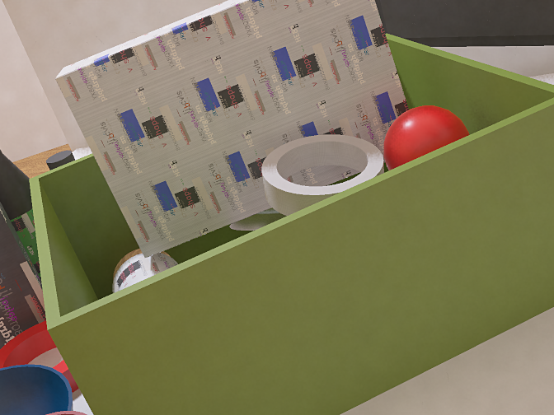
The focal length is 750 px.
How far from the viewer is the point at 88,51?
1.215 m

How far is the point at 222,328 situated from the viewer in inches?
19.92

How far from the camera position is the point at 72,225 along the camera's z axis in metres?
0.749

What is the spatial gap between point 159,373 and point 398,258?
0.186m

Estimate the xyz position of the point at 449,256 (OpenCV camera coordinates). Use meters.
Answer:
(0.127, 0.036, 0.550)

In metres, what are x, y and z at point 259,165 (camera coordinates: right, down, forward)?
(-0.016, -0.039, 0.682)

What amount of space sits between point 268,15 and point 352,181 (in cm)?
16.5

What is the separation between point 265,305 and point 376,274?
8.4 cm

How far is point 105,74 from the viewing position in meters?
0.636

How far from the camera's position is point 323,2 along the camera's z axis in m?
0.638

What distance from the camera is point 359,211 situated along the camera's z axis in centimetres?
51.0

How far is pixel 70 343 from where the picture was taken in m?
0.472

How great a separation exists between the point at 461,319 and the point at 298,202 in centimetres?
15.5

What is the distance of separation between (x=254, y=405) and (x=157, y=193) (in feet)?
0.756

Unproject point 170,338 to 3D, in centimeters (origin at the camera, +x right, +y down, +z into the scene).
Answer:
(-7.1, 8.7, 49.5)

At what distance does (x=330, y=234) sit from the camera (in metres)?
0.508

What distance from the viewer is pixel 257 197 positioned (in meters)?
0.693
